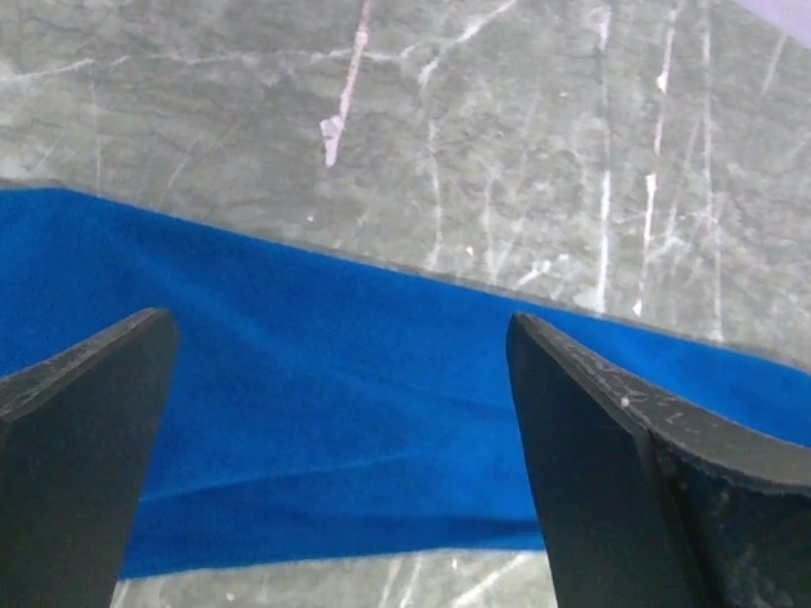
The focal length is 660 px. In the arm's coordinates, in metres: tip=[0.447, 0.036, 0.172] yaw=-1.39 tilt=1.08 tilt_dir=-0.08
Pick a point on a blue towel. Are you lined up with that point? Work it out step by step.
Blue towel: at (336, 446)
Where the gripper would land, going straight down: (196, 327)
Offset right in the picture ≈ 0.068 m
Offset up in the picture ≈ -0.055 m
Picture right, in the arm's axes = (cos(yaw), sin(yaw)) = (cos(-1.39), sin(-1.39)) = (0.180, -0.984)
Picture up, in the arm's axes = (-sin(yaw), cos(yaw)) = (0.984, 0.180)
Move = offset right × picture right + offset up × picture up = 0.068 × (0.180, -0.984) + (-0.055) × (0.984, 0.180) = (-0.042, -0.077) m
New position = tip + move = (0.447, 0.036) + (-0.042, -0.077) = (0.405, -0.041) m
Distance to move = √((-0.042)² + (-0.077)²) = 0.088 m
Lined up (within 0.02 m)? 0.088 ≥ 0.02, so no
